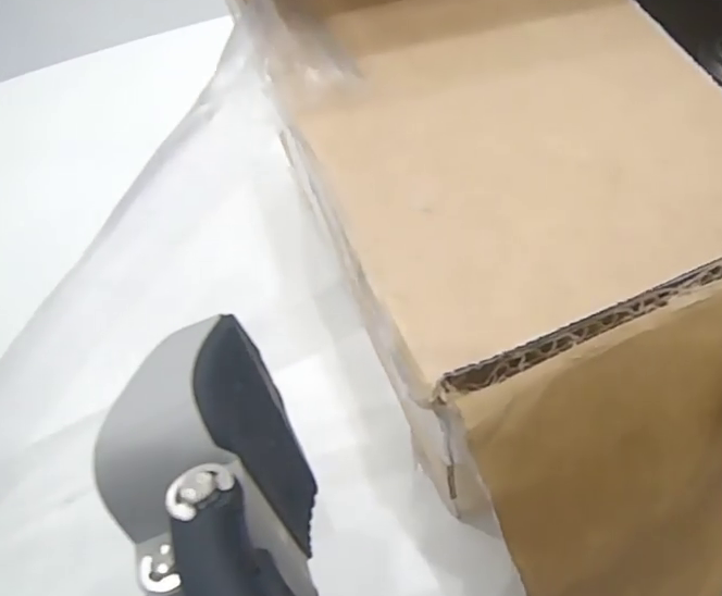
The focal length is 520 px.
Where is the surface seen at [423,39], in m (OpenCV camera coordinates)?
(0.018, -0.077, 0.159)

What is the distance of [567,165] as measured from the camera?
125 millimetres

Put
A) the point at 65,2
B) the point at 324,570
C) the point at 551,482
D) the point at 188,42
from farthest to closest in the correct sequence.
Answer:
1. the point at 65,2
2. the point at 188,42
3. the point at 324,570
4. the point at 551,482

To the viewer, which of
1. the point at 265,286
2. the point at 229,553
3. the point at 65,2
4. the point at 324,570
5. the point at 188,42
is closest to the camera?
the point at 229,553

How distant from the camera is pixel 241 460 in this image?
95 mm

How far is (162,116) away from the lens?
1.322 feet

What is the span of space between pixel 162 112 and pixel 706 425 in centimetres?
40.1

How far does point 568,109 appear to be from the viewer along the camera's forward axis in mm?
137

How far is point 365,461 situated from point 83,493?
0.437 ft

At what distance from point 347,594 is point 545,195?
195mm

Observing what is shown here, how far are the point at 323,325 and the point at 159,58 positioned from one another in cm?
26.6

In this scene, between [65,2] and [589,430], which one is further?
[65,2]

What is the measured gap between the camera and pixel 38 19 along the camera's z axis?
1.666 metres

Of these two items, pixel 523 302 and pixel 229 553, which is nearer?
pixel 229 553

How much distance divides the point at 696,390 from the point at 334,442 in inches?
7.64

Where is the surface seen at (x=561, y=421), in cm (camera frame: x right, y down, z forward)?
(3.9, 2.4, 9.5)

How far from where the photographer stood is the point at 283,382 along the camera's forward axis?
287mm

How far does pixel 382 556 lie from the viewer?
232 millimetres

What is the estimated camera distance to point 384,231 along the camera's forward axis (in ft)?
0.404

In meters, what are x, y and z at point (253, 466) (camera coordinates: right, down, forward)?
(-0.019, 0.030, 0.098)

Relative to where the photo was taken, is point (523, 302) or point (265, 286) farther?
point (265, 286)

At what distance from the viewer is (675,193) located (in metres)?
0.116

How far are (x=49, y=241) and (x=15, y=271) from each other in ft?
0.080
